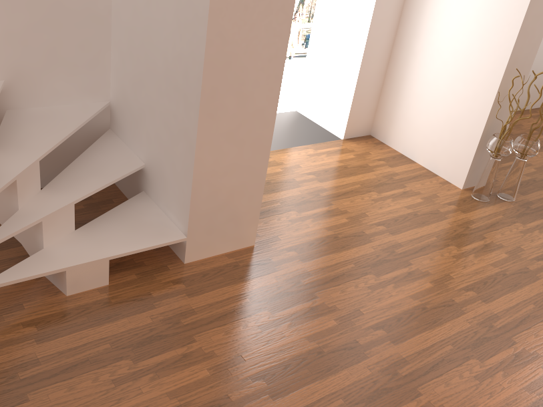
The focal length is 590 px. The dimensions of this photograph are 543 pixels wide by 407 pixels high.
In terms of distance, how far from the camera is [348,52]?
17.1 ft

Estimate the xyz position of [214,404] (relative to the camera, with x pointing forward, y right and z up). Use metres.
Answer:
(2.61, -0.25, -0.89)

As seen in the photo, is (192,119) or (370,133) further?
(370,133)

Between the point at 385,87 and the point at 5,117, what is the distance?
328 cm

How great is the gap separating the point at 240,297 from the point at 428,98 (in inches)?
107

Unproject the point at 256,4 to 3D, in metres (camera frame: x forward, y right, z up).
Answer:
(2.88, -0.07, 0.96)

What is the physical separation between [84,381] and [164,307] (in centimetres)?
61

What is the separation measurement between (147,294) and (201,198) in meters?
0.60

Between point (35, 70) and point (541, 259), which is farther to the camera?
point (541, 259)

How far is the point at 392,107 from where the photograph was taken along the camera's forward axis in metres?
5.39

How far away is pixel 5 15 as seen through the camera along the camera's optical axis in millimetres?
3302

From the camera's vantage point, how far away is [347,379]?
286 cm

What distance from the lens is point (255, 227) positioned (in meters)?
3.67

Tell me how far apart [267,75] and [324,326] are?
54.0 inches

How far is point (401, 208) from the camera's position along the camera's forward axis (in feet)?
14.7

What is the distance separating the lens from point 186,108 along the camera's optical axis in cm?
310

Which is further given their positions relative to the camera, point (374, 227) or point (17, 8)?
point (374, 227)

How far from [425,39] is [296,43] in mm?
2675

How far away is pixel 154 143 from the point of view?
3490 millimetres

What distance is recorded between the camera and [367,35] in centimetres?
501

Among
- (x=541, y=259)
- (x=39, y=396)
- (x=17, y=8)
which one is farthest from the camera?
(x=541, y=259)

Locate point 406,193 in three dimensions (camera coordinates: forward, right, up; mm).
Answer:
(4699, 1071, 76)

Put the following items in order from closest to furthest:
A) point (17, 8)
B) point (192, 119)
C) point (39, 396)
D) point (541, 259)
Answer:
point (39, 396)
point (192, 119)
point (17, 8)
point (541, 259)
